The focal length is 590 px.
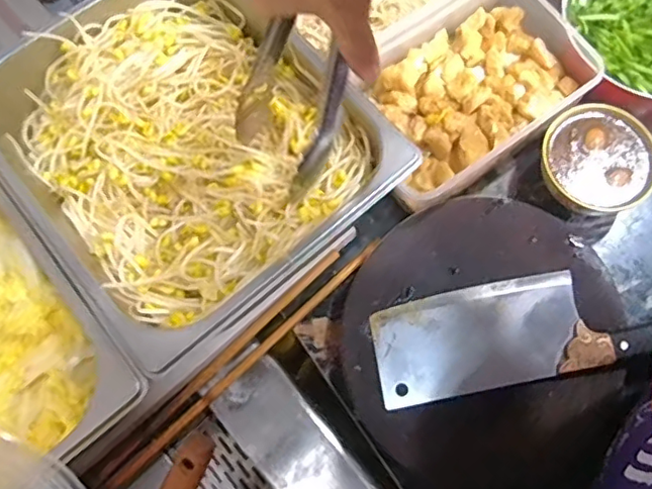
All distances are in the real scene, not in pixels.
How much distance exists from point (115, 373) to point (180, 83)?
0.877ft

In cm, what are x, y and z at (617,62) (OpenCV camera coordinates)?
(30.4, -19.0, 57.3)

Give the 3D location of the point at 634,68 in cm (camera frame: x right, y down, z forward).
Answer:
(31.8, -18.2, 56.5)

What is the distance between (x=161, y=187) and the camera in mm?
524

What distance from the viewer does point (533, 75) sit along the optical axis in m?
0.56

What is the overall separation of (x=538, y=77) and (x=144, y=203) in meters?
0.39

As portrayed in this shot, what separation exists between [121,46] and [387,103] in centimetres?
25.1

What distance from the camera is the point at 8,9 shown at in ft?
2.28

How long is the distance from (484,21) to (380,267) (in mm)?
283

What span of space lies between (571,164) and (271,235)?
0.956ft

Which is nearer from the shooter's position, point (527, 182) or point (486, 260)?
point (486, 260)

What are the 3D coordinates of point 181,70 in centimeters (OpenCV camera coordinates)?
(-13.4, -16.6, 56.7)

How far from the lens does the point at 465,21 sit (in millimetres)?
584

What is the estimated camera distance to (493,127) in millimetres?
548

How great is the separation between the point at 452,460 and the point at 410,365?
0.268 feet

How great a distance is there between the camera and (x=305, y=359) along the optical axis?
1.767ft

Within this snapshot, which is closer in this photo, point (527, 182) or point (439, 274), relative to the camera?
point (439, 274)

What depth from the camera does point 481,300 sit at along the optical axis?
1.629ft

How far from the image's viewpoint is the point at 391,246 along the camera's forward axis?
0.53 meters

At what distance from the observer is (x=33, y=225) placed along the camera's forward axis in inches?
18.72
